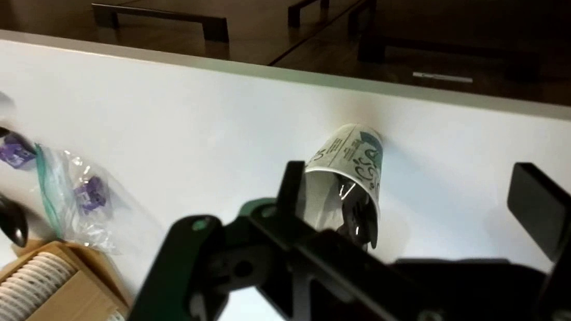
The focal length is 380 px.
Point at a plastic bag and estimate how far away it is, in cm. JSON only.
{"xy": [97, 219], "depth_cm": 62.8}
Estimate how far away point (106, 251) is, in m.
0.664
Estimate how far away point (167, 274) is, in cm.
8.8
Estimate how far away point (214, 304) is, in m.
0.105
